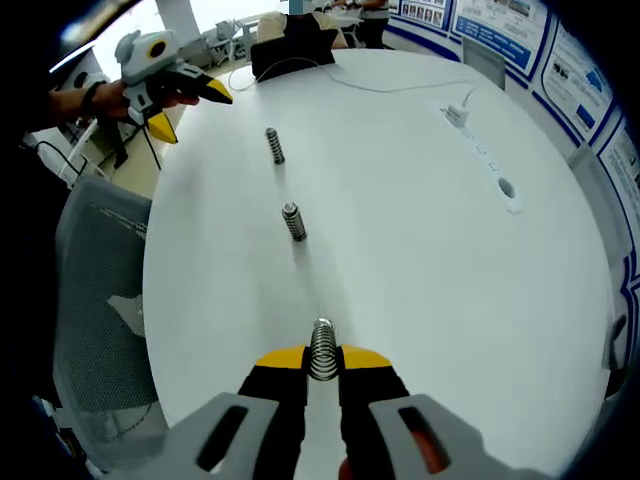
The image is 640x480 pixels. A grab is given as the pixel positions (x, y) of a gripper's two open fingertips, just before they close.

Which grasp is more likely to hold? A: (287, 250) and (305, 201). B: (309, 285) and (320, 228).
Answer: A

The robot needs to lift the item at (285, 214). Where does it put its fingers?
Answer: [[278, 231], [312, 218]]

